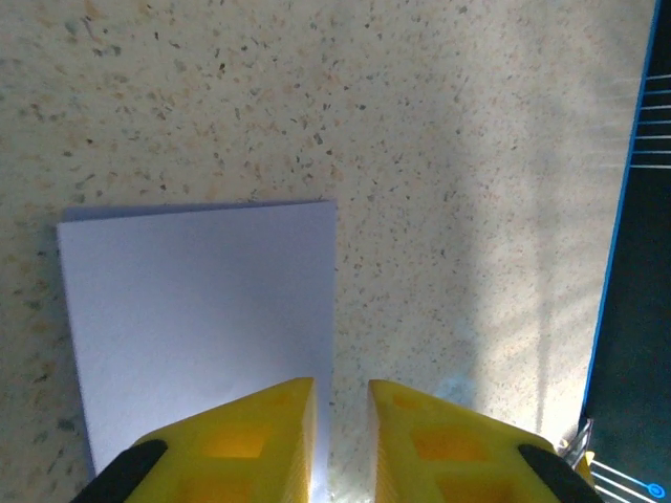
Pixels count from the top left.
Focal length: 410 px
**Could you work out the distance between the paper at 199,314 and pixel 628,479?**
about 70.7 cm

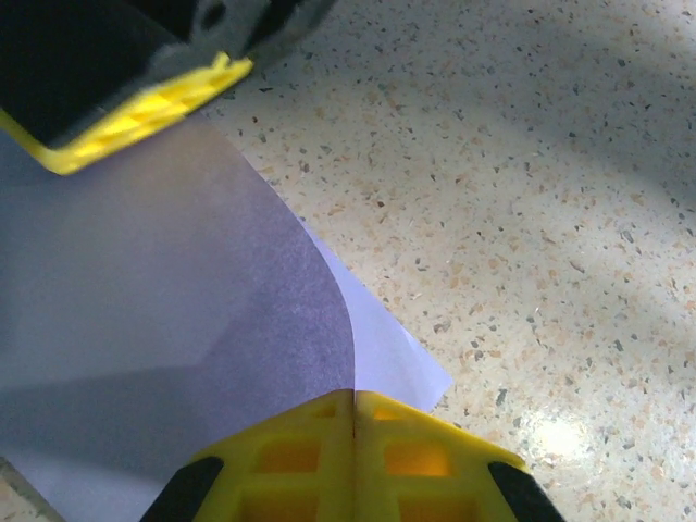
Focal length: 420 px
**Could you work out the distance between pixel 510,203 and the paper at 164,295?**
about 11.8 cm

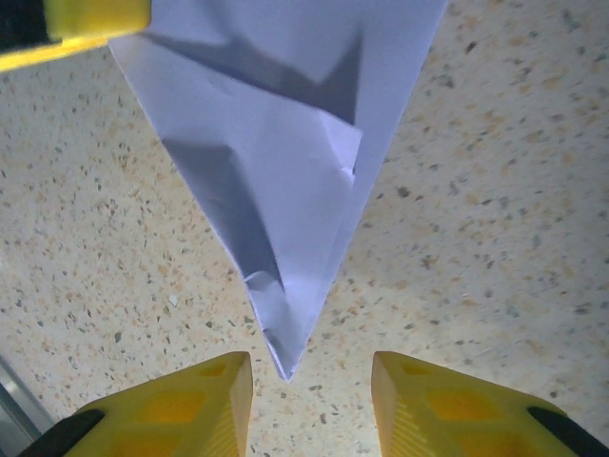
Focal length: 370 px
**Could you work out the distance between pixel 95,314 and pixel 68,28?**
about 13.3 cm

